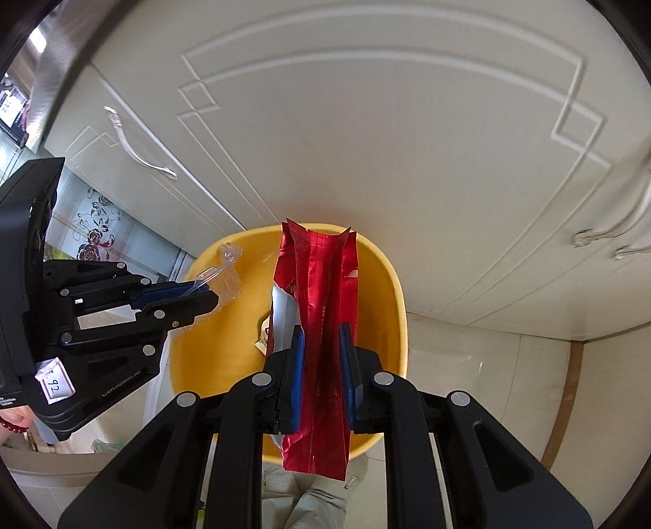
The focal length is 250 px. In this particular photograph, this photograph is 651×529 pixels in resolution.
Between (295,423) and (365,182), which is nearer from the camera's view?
(295,423)

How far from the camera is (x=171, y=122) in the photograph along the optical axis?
0.522 ft

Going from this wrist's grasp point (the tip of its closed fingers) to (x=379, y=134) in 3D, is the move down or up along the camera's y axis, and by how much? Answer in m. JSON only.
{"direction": "up", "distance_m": 0.115}

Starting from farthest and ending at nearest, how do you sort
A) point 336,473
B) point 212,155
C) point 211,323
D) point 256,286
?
point 256,286 → point 211,323 → point 212,155 → point 336,473

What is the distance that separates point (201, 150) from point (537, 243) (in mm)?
314

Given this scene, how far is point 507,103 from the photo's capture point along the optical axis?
2.91 inches

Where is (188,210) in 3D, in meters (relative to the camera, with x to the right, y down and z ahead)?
(-0.227, -0.094, 0.363)

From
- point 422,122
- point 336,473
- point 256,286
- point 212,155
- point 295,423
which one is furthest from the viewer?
point 256,286

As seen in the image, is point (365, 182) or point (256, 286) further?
point (256, 286)

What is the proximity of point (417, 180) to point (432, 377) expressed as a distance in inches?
21.60

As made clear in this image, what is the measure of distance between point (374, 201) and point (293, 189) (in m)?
0.077

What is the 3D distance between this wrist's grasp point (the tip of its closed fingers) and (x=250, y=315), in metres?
0.230

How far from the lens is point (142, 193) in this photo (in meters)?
0.336

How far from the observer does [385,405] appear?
0.223ft

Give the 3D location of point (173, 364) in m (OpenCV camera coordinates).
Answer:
(-0.147, 0.095, 0.198)

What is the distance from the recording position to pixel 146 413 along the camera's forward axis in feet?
2.125

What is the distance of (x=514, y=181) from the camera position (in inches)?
4.60

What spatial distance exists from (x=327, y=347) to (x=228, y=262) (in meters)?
0.109

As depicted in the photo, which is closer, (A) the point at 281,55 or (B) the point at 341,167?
(A) the point at 281,55

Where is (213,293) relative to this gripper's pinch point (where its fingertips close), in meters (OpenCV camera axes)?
(-0.076, -0.019, 0.027)

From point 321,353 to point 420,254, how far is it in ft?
0.631

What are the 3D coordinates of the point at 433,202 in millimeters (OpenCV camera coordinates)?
(83, -49, 174)

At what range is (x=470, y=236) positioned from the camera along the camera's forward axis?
0.640 feet

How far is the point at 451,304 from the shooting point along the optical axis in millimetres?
407

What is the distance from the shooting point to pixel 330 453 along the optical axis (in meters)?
0.090

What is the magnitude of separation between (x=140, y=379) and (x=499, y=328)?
65.0 cm

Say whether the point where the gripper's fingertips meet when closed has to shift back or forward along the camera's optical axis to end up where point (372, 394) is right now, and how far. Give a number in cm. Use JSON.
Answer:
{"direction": "back", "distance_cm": 5.7}
